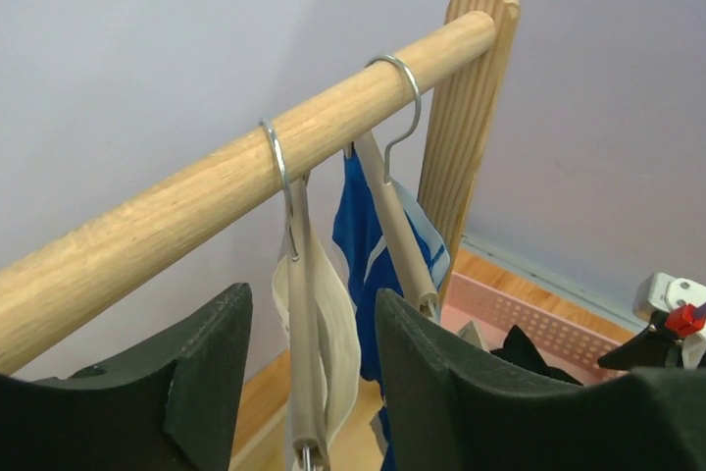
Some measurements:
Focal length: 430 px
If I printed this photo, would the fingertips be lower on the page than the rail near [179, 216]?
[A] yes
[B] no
[A]
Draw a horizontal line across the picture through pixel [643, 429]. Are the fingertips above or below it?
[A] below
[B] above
[B]
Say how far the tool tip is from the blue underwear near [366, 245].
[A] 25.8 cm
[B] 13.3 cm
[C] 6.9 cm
[A]
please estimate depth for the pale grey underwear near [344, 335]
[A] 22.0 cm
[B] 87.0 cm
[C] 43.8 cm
[A]
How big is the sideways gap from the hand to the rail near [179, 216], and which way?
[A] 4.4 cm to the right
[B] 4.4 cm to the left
[B]
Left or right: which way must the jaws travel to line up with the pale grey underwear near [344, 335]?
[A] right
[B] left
[A]
